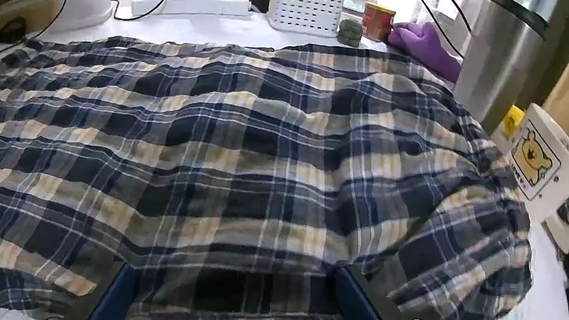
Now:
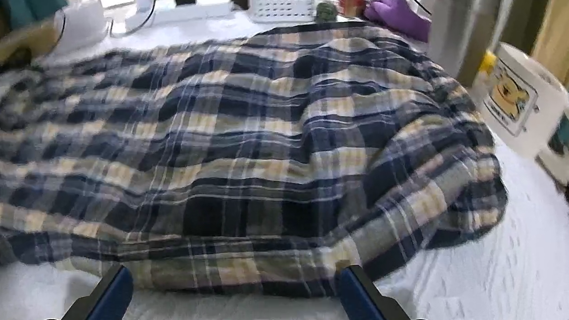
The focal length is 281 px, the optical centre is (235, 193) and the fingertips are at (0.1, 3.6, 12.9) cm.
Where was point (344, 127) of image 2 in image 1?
[388, 193]
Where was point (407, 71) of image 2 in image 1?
[451, 126]
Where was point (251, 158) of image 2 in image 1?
[281, 220]
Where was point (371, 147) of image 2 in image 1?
[414, 217]
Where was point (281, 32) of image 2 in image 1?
[314, 51]
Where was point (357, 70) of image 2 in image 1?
[402, 116]
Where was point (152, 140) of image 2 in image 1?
[155, 169]
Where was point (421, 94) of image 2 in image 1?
[464, 159]
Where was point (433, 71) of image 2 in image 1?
[473, 129]
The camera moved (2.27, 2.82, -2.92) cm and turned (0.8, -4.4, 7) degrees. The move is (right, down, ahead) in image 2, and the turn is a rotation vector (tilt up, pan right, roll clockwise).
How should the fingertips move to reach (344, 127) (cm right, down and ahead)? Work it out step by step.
Same point in image 1: (388, 193)
Lens distortion: too large to triangulate
Depth ≈ 14.6 cm
Right of the camera ≈ 6.1 cm
Down from the camera ≈ -3.7 cm
From the fingertips = (right, down, depth) - fingertips = (6.1, -3.7, 14.6) - (0.1, 3.6, 12.9) = (6.0, -7.3, 1.7) cm
If I closed now, would that point be between the fingertips? no
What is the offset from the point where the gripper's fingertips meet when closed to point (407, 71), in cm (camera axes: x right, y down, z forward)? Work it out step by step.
Same point in image 1: (451, 126)
Lens distortion: too large to triangulate
Depth ≈ 16.0 cm
Right of the camera ≈ 12.4 cm
Down from the camera ≈ -8.8 cm
From the fingertips = (right, down, depth) - fingertips = (12.4, -8.8, 16.0) - (0.1, 3.6, 12.9) = (12.3, -12.4, 3.1) cm
If I closed now, would that point be between the fingertips? no
